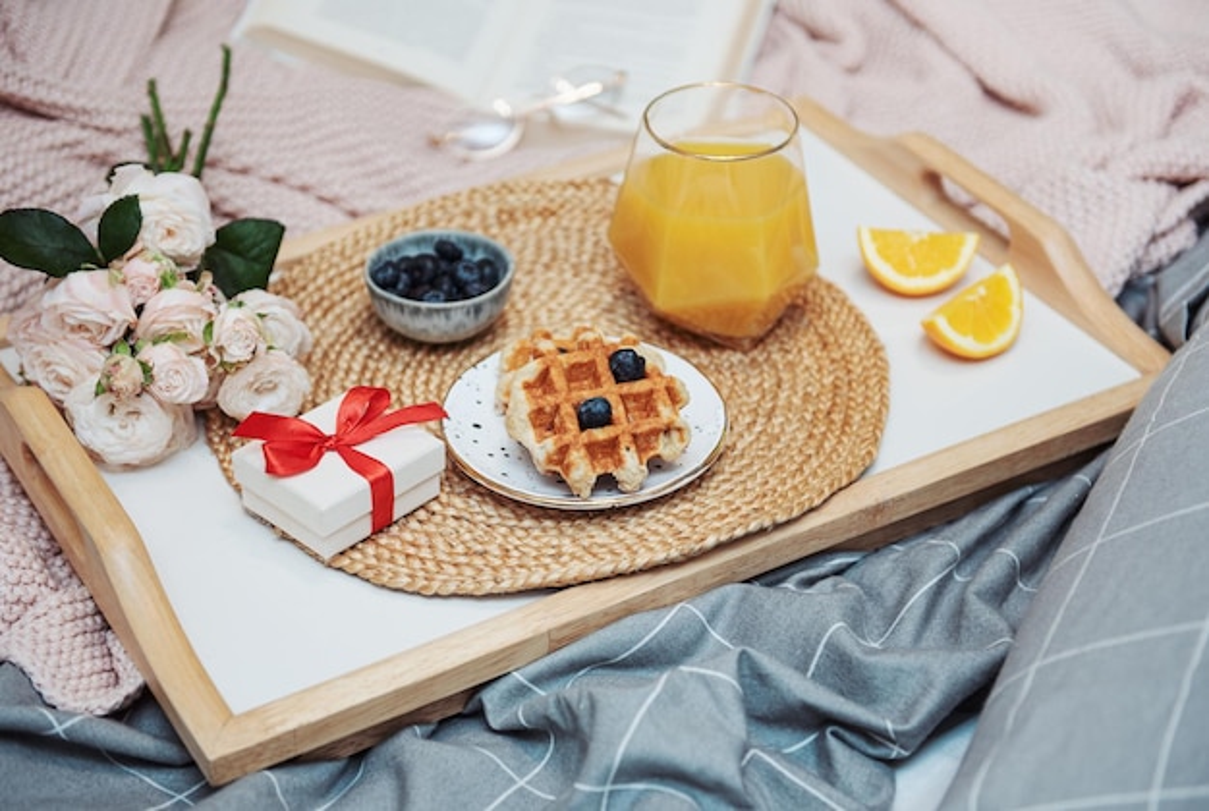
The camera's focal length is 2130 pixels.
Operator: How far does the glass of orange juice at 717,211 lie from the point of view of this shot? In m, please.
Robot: 1.169
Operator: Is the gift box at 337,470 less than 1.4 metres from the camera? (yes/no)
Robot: Yes
